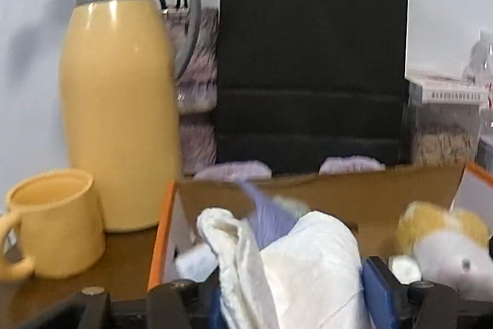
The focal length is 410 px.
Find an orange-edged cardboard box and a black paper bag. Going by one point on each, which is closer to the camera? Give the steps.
Orange-edged cardboard box: at (371, 203), depth ≈ 43.7 cm
Black paper bag: at (313, 24), depth ≈ 51.8 cm
Comparison: 43.7 < 51.8
Closer: orange-edged cardboard box
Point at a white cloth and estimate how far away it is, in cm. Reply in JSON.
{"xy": [306, 297], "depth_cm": 12.4}
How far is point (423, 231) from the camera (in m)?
0.325
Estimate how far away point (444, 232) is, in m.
0.315
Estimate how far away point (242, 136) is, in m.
0.567
